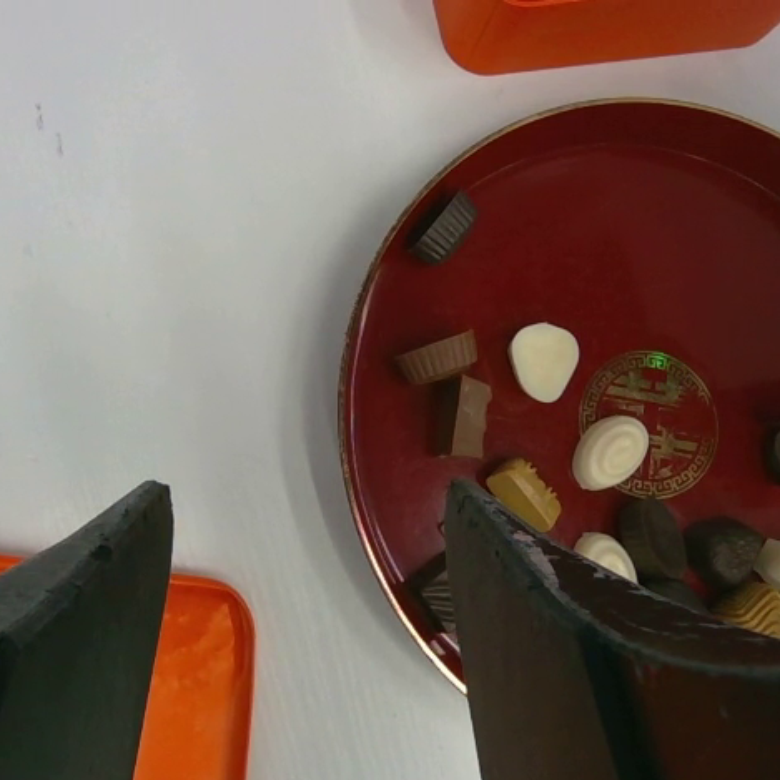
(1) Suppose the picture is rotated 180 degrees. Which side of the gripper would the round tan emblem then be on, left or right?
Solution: left
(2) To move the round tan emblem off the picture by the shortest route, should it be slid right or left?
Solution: right
